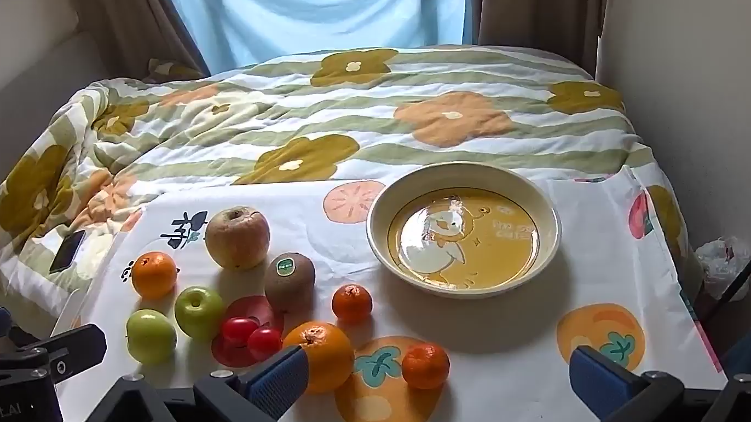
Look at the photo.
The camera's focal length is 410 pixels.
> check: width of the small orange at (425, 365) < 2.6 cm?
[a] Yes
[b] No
b
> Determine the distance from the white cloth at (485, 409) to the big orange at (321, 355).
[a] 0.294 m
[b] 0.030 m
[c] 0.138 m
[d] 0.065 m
c
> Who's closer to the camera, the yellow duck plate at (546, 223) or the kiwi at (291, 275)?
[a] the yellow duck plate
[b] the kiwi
b
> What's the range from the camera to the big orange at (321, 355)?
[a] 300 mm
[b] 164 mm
a
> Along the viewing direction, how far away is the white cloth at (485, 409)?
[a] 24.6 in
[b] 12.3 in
b
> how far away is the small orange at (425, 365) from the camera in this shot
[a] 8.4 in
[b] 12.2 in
b
